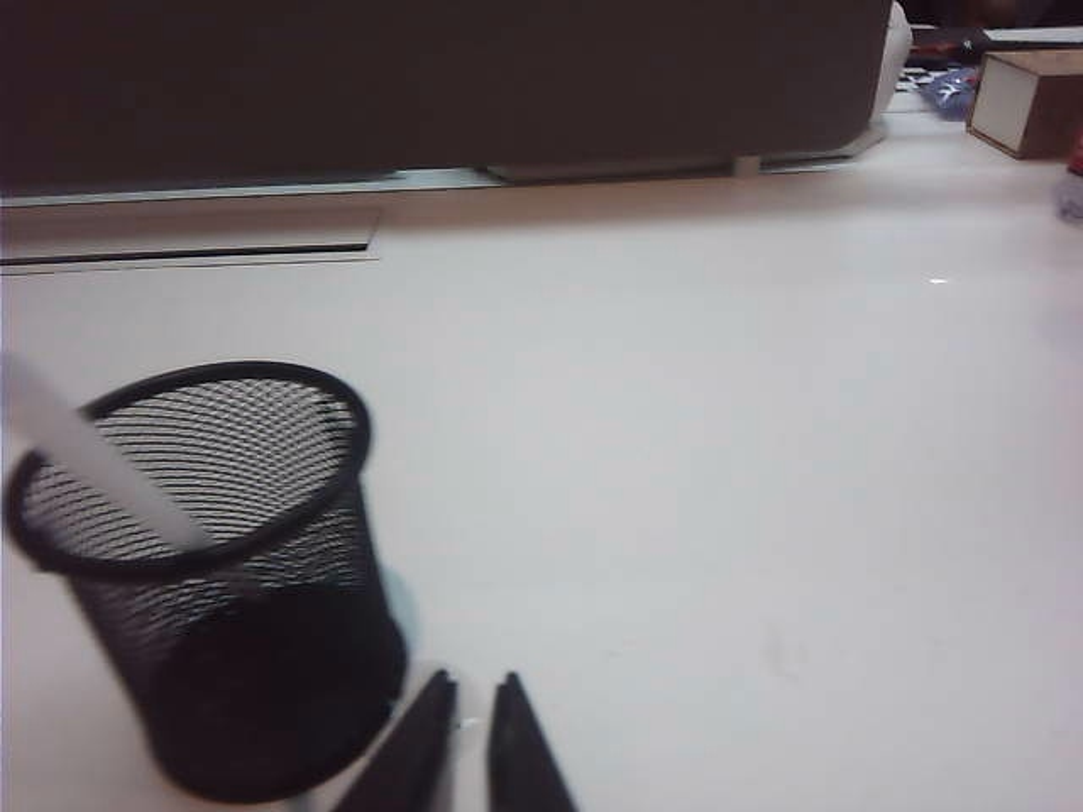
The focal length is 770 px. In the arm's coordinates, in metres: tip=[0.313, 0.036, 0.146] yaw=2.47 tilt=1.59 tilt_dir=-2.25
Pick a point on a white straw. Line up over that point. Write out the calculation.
White straw: at (148, 506)
Where the gripper would land: below the image
Error right in the image ≈ -0.067 m
Error up in the image ≈ 0.051 m
Image right, in the arm's axes = (cos(yaw), sin(yaw)) = (cos(2.47), sin(2.47)) = (-0.783, 0.622)
Image up, in the arm's axes = (-sin(yaw), cos(yaw)) = (-0.622, -0.783)
Move = error right × image right + error up × image up = -0.067 × (-0.783, 0.622) + 0.051 × (-0.622, -0.783) = (0.021, -0.082) m
Target = tip + move = (0.313, 0.036) + (0.021, -0.082) = (0.334, -0.046) m
Distance to move = √(0.021² + (-0.082)²) = 0.085 m
Lined up to begin with (within 0.02 m)? 0.085 ≥ 0.02, so no
